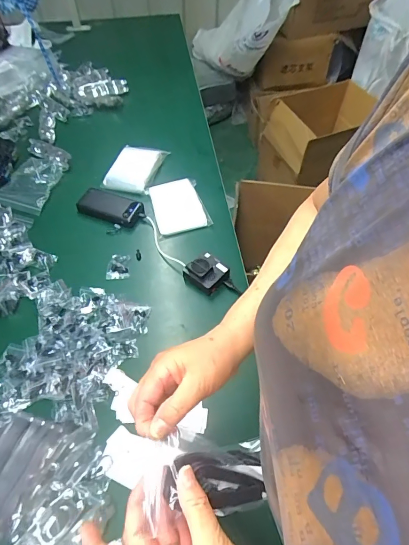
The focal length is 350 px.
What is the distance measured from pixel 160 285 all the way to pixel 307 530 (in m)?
0.606

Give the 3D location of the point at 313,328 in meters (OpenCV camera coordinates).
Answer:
(0.067, 0.035, 0.216)

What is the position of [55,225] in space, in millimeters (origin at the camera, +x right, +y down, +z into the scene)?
(-369, -117, 863)

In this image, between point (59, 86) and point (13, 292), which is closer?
point (13, 292)

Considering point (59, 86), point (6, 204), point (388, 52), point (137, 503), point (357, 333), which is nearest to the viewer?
point (357, 333)

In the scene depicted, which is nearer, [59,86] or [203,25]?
[59,86]

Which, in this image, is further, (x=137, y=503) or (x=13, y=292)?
(x=13, y=292)

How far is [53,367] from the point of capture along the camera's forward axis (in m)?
0.624

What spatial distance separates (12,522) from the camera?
50.9cm

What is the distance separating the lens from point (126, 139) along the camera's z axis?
1398 mm

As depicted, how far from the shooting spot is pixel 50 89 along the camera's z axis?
1.203m

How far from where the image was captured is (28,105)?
1171mm

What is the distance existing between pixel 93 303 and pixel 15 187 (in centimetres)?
45.5

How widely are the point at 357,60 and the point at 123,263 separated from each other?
2422 millimetres

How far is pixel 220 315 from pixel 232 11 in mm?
2333

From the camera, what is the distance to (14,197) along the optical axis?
906mm

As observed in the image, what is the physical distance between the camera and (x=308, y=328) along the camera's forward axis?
8.69 inches

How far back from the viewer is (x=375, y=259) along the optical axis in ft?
0.616

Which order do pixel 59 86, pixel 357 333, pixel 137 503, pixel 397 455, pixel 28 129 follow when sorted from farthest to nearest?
pixel 59 86
pixel 28 129
pixel 137 503
pixel 357 333
pixel 397 455

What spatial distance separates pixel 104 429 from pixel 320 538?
19.11 inches

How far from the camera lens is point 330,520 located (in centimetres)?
17.9

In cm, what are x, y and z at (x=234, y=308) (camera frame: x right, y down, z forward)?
(3.4, 4.1, 40.2)

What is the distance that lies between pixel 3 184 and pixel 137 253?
1.492 ft
